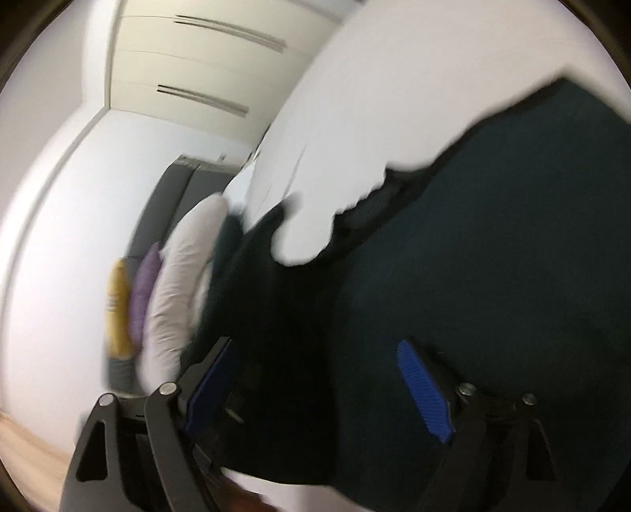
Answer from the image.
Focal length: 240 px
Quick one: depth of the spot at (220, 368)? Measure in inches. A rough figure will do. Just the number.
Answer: 4
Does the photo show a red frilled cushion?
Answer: No
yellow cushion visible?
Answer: Yes
